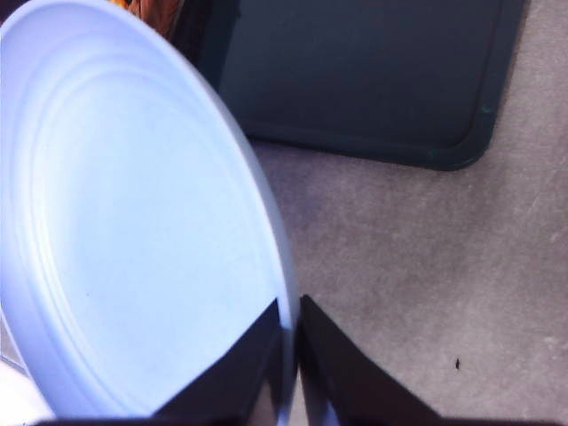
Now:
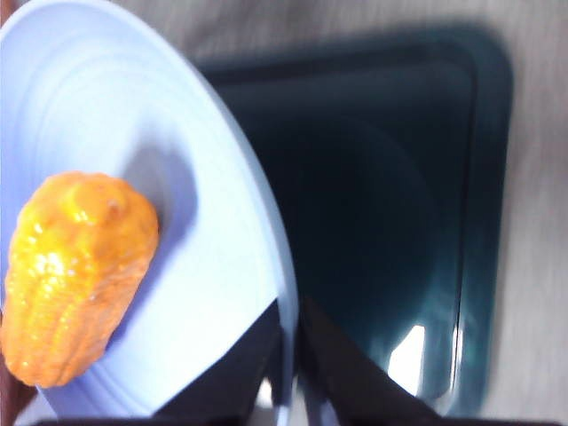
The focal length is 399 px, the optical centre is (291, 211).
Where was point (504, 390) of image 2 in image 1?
[499, 144]
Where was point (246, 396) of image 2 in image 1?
on the gripper
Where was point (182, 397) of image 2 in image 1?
on the gripper
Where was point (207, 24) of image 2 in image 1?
out of view
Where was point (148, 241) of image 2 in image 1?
out of view
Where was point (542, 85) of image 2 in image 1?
out of view
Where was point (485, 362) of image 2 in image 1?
[490, 125]
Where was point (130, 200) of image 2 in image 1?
out of view
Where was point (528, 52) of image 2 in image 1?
out of view
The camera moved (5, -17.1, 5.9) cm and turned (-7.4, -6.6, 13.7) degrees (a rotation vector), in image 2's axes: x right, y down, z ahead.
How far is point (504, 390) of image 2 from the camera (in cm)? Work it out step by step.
Match in image 1: (499, 144)
Lens distortion: small
With the camera's turn undone = (499, 144) rotated by (7.4, 6.6, -13.7) degrees = (540, 24)
Shift in y = 24 - 390 = -366 px
Pixels from centre = 24 - 211 = -187 px
Depth = (focal length * move down - pixels from centre * move ahead) / shift = (399 * (-17.1) - (-187) * 5.9) / (-366) = (-6822.9 - (-1103.3)) / (-366) = -5719.6 / (-366) = 15.6 cm
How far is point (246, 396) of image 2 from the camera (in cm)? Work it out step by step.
Match in image 1: it moves with the camera, so can't triangulate
Depth ≈ 7.0 cm
